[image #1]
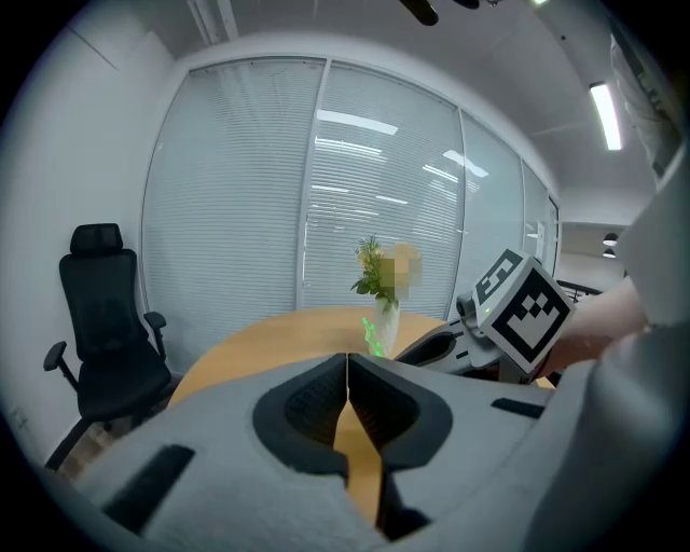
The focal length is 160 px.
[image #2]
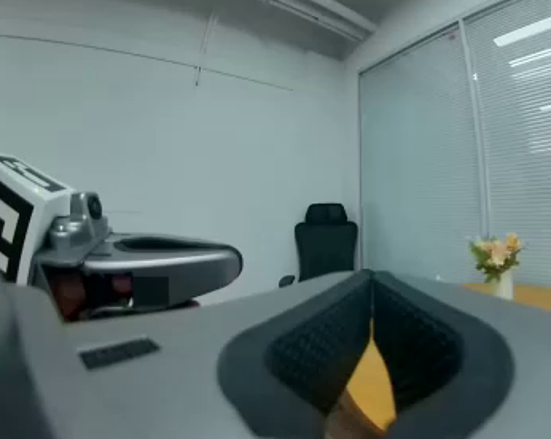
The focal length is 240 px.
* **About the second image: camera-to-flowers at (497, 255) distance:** 57.8 centimetres
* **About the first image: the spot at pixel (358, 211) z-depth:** 86.8 centimetres
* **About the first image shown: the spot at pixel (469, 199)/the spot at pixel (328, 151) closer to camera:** the spot at pixel (328, 151)
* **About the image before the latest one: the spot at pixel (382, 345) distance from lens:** 37.2 centimetres
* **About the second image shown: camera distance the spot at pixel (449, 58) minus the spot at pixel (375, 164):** -80.3 centimetres
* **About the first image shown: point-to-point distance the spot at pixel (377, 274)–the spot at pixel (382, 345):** 17.5 centimetres
